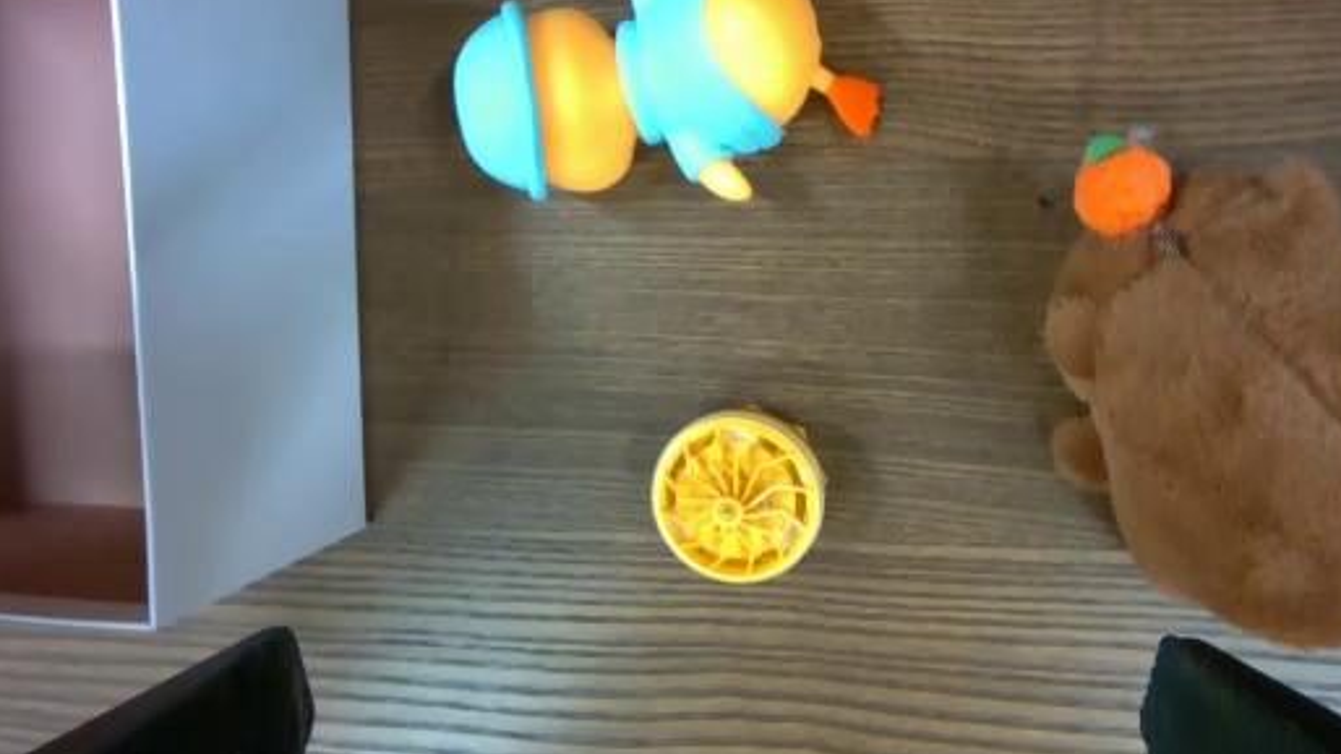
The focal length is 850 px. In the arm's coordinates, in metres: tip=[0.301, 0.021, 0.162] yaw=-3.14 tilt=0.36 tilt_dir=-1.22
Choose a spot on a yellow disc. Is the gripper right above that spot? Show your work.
Yellow disc: pixel (737, 473)
Spot straight below the gripper: (805, 434)
Offset right in the image ~ -0.019 m
Offset up in the image ~ -0.011 m
Image right, in the arm's axes = (cos(yaw), sin(yaw)) = (cos(-3.14), sin(-3.14)) = (-1.000, -0.002)
Image up, in the arm's axes = (-sin(yaw), cos(yaw)) = (0.002, -1.000)
Move = offset right * image right + offset up * image up = -0.019 * (-1.000, -0.002) + (-0.011) * (0.002, -1.000) = (0.019, 0.011) m
New position = tip + move = (0.301, 0.021) + (0.019, 0.011) = (0.320, 0.032) m
Length of the move = sqrt(0.019**2 + 0.011**2) = 0.022 m
Lined up (within 0.02 m)? 0.022 >= 0.02, so no
